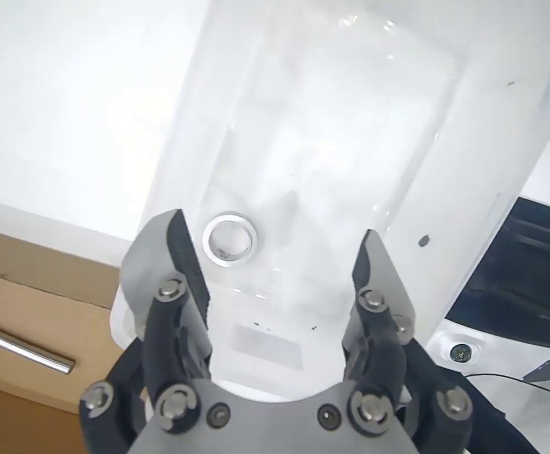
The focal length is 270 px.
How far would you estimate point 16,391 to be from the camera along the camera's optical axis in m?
0.264

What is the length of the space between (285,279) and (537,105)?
28.1 centimetres

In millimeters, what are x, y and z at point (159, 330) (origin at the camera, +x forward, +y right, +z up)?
(77, -35, -32)

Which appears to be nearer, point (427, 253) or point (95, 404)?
point (95, 404)

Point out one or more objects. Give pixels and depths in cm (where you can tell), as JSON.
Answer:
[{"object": "steel rod", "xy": [6, 338], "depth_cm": 24.2}, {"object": "clear tray", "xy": [332, 120]}]

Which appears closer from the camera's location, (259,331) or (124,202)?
(124,202)

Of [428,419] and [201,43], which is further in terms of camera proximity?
[201,43]

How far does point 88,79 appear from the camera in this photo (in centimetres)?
20.4

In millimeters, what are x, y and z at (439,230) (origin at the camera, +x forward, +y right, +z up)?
(263, 159, -3)

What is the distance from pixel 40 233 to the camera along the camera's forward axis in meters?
0.230

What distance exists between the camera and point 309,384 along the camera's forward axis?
0.304 metres

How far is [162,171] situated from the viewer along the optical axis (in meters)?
0.227

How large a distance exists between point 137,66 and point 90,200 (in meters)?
0.124

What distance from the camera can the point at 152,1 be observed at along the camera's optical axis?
19.4 centimetres

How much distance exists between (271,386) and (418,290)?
0.636ft

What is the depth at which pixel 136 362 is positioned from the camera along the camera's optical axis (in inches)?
3.06

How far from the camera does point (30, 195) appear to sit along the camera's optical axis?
222 millimetres

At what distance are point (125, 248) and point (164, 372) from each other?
0.681 ft
